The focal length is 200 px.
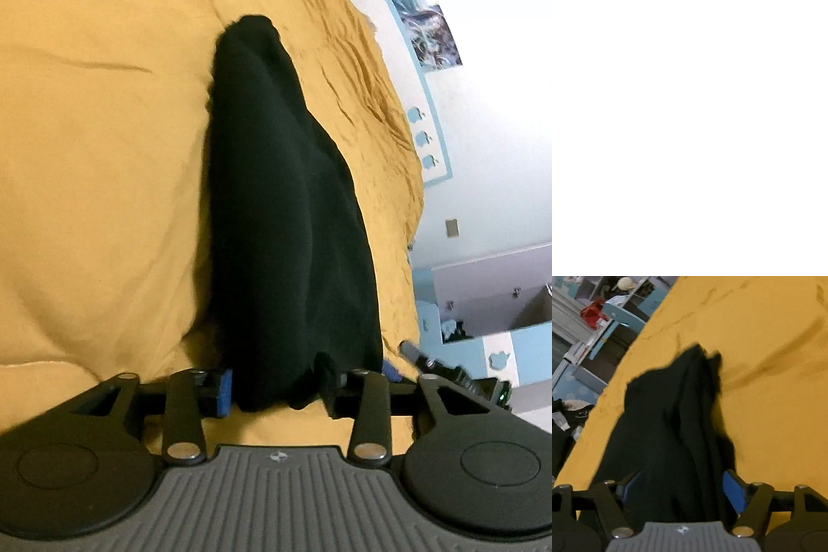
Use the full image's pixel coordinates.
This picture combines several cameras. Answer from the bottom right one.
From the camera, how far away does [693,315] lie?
1.880 feet

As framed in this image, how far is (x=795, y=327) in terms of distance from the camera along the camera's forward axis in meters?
0.244

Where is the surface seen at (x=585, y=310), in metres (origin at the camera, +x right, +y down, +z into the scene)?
(-1.371, -1.400, 2.241)

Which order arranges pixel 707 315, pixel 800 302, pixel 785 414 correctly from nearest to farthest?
1. pixel 785 414
2. pixel 800 302
3. pixel 707 315

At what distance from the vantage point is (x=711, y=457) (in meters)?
0.208

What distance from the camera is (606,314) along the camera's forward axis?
1.209 metres

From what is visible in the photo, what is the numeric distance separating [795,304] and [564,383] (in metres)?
2.695

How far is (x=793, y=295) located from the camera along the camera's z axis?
28.4 centimetres

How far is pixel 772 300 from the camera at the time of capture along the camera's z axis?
0.320 metres

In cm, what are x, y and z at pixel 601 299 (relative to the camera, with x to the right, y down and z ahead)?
(-119.4, -158.5, 235.4)

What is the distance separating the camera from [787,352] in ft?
0.774

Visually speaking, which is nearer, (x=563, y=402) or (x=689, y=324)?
(x=689, y=324)

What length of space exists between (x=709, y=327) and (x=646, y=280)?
1.695 meters

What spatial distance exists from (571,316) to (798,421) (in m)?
2.997

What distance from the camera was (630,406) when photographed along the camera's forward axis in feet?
1.388

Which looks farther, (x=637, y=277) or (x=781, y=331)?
(x=637, y=277)

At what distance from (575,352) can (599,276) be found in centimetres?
102.5

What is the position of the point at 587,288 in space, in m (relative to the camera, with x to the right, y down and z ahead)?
(-1.343, -1.692, 2.128)

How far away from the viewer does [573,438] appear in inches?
72.65

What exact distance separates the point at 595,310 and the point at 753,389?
104.35 inches

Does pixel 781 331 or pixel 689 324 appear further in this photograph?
pixel 689 324

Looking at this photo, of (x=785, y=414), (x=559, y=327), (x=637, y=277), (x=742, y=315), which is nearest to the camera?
(x=785, y=414)

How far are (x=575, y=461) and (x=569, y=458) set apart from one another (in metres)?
0.106
